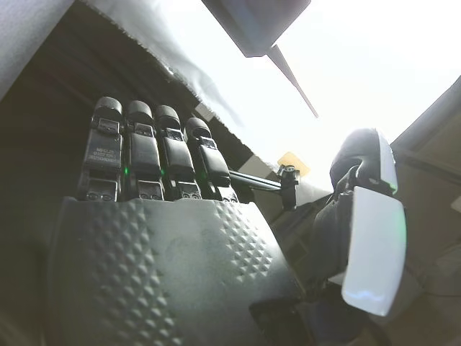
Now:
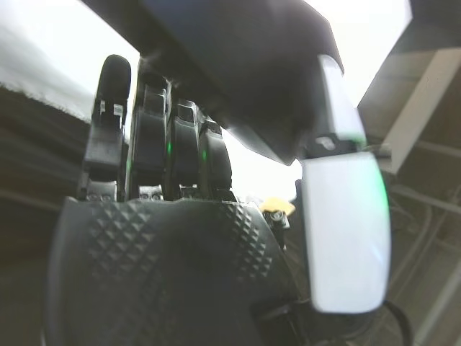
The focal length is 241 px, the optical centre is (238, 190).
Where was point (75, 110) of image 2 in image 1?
[165, 64]
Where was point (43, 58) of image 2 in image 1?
[154, 24]
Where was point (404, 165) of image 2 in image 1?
out of view
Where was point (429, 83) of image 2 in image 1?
out of view
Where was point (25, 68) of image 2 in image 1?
[142, 28]
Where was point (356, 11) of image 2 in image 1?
[422, 20]
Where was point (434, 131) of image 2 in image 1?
out of view
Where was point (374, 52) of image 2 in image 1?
[445, 64]
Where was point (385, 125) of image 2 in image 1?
out of view
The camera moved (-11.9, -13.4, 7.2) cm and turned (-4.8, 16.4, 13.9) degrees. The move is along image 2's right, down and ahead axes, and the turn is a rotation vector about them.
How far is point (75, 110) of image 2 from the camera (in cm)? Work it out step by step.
In image 1: (165, 64)
Lens distortion: small
With the camera's turn undone = (165, 64) rotated by (4.8, -16.4, -13.9) degrees = (34, 48)
Disparity in y = 48 - 110 = -62 px
Pixels from centre = 48 - 190 = -142 px
Depth = (focal length × move down - pixels from centre × move ahead) / disparity = (241 × (-13.4) - (-142) × 7.2) / (-62) = (-3229.4 - (-1022.4)) / (-62) = -2207 / (-62) = 35.6 cm
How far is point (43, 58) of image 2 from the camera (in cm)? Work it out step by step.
In image 1: (154, 24)
Lens distortion: too large to triangulate
Depth ≈ 29.1 cm
